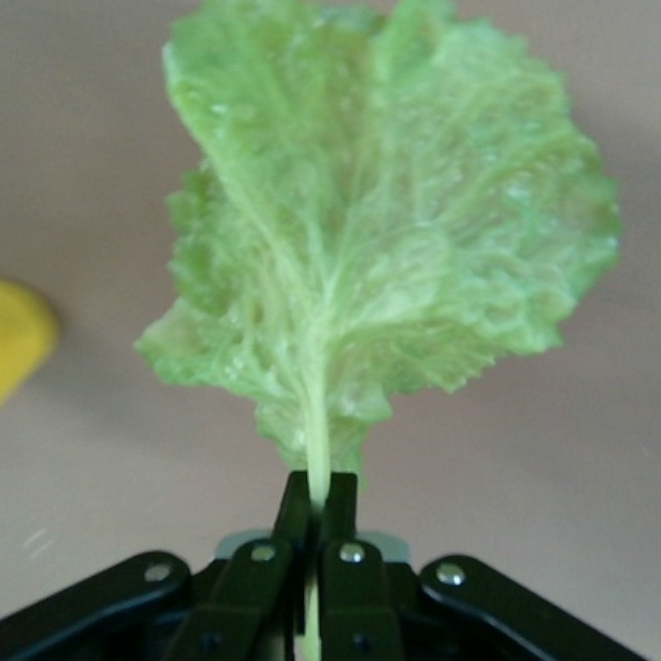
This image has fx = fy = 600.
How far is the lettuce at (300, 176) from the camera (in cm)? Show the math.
True span: about 10.2 cm
Opposite edges: (165, 68), (523, 353)
Span in pixels = sqrt((523 - 165)^2 + (353 - 68)^2) = 458 px
Distance from the camera = focal length * true span / span in pixels = 600 * 10.2 / 458 = 13.4 cm
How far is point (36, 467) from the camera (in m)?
0.312
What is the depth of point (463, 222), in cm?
13.7
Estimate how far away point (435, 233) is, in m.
0.136
